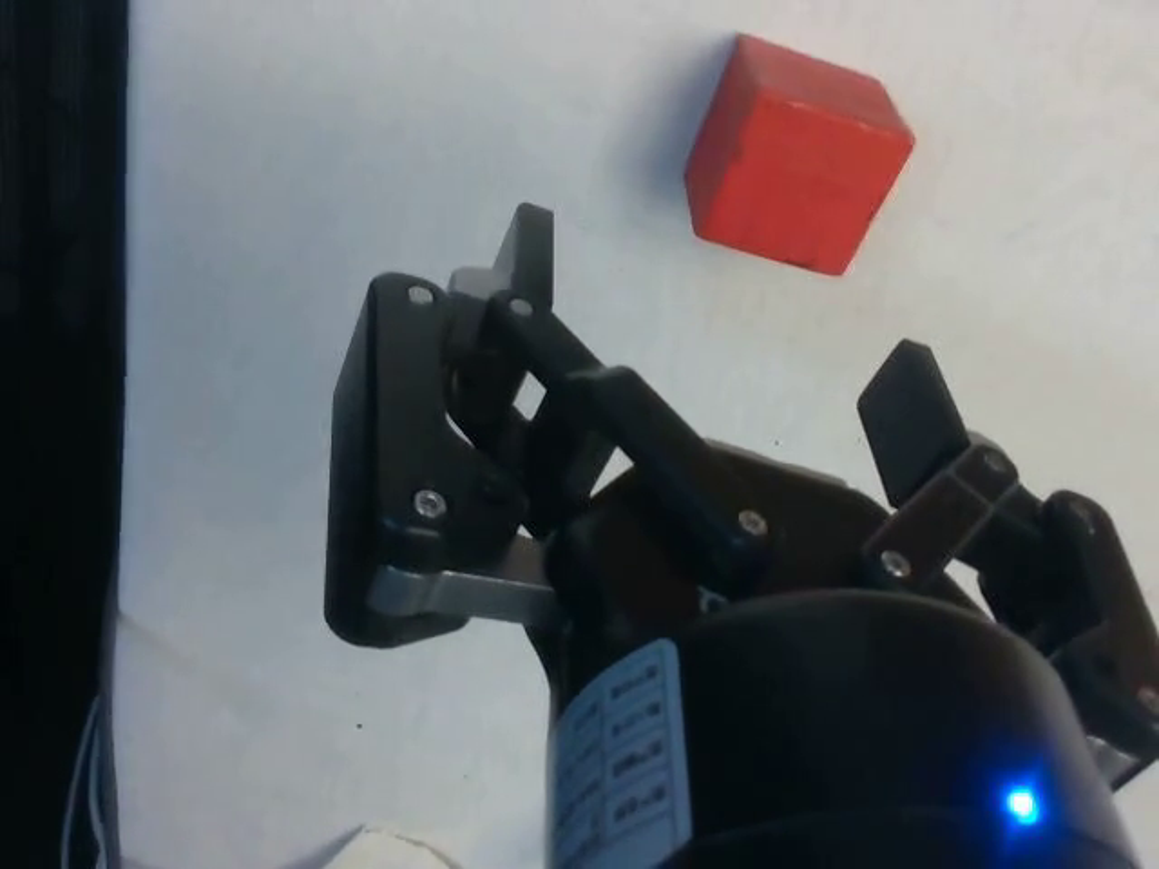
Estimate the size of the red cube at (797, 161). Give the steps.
Physical size ≈ 6.8 cm
Edge pixels: (764, 258), (832, 63)
Size in pixels = √((832 - 764)² + (258 - 63)²) = 207 px
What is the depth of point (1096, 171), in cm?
38.0
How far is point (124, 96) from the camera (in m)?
0.369
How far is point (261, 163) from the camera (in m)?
0.381
